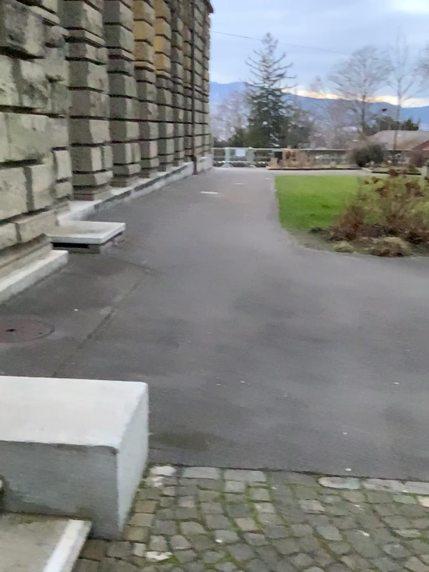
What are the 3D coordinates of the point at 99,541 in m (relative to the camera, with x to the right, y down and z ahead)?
(-0.44, 0.97, 2.58)

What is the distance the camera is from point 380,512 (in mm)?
2908

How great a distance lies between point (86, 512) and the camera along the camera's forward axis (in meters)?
2.59

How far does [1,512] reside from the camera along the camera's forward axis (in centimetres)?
259

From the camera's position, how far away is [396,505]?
2.97 metres

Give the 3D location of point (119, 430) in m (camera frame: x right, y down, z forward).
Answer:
(-0.37, 0.57, 2.68)

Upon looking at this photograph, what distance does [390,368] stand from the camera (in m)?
4.78

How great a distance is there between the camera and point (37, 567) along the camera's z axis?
7.45 feet

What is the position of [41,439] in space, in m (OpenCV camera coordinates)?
(-0.65, 0.58, 2.56)

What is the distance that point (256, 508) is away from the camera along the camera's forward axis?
290cm

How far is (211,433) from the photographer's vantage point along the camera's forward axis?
361 centimetres

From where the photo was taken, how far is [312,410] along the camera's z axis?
398cm
